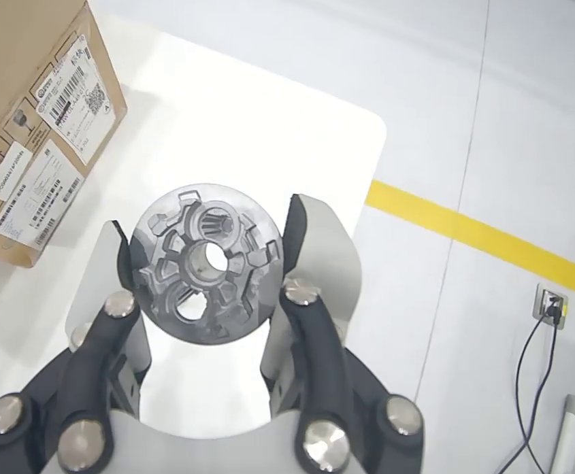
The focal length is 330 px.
**Question:** If you measured from the camera, would the point at x=376, y=227 or the point at x=295, y=226 be closer? Format: JSON
**Answer:** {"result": "point at x=295, y=226"}

**Question:** Quick check: how far is the point at x=465, y=62 from the point at x=295, y=226 in feet? Format: JSON
**Answer:** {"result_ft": 5.4}

**Question:** What's the depth to the point at x=465, y=62 in feet? Format: JSON
**Answer:** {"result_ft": 4.6}

**Question:** What's the distance to the point at x=509, y=0 from the camera position in feet? Format: JSON
**Answer:** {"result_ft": 5.2}

**Question:** The point at x=77, y=244 — depth in feet? Format: JSON
**Answer:** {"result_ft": 1.1}

